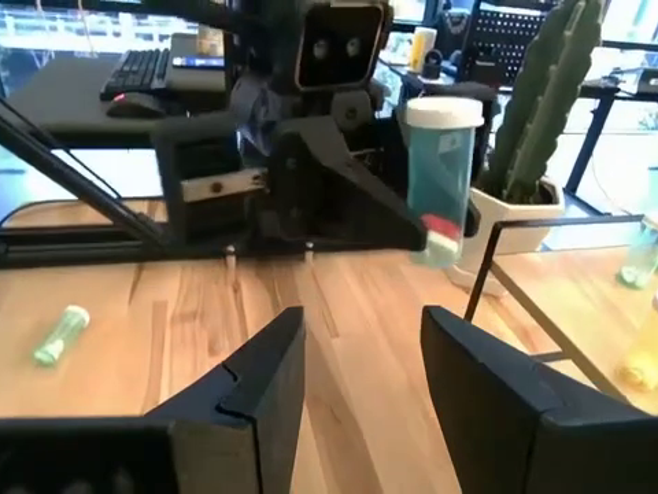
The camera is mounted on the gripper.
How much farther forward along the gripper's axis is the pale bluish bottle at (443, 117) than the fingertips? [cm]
6.4 centimeters
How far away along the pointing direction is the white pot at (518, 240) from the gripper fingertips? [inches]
11.1 inches
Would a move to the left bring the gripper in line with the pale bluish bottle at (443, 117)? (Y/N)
N
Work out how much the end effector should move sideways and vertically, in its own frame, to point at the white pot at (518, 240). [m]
0.161 meters right, then 0.080 meters down
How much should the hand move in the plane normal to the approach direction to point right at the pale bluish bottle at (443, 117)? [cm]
2.9 centimeters right, then 4.4 centimeters up
